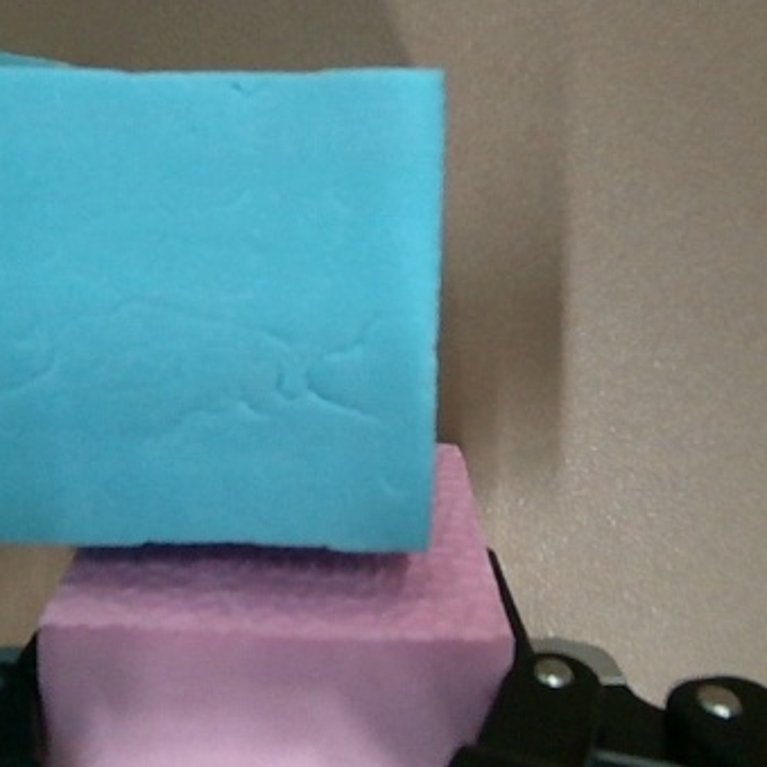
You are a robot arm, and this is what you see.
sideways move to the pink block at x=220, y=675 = Left: 0.6 cm
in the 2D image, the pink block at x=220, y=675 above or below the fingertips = Below
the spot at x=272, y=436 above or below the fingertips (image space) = Above
